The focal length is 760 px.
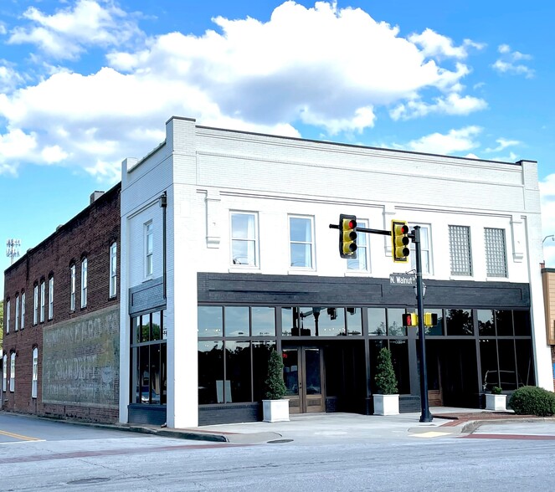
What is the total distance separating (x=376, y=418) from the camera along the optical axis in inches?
907

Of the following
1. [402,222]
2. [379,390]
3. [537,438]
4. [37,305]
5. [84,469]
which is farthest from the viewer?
[37,305]

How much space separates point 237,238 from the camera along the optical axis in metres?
23.8

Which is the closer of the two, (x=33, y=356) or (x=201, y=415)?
(x=201, y=415)

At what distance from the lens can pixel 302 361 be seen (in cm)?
2475

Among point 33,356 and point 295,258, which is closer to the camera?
point 295,258

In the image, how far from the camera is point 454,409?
85.6ft

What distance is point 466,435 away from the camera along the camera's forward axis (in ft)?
59.5

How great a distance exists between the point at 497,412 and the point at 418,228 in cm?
697

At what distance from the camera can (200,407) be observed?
877 inches

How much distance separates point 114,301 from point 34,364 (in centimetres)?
1400

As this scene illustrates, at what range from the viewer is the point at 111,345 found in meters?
27.8

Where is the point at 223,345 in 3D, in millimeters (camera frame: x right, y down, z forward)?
(-1613, 3011, 22938)

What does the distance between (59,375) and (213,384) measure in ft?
47.8

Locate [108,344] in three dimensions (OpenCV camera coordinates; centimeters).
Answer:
(-626, 364, 2819)

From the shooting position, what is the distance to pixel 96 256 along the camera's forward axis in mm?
30250

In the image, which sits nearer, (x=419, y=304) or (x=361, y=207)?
(x=419, y=304)

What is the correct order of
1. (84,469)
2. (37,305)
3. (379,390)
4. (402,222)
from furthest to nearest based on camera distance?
(37,305), (379,390), (402,222), (84,469)

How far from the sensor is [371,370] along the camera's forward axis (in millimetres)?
24922

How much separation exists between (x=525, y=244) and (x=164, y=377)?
560 inches

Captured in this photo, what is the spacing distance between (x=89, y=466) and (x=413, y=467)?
555 centimetres

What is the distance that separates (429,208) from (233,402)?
9767mm

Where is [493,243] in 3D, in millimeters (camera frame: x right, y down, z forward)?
(7941, -77, 28016)
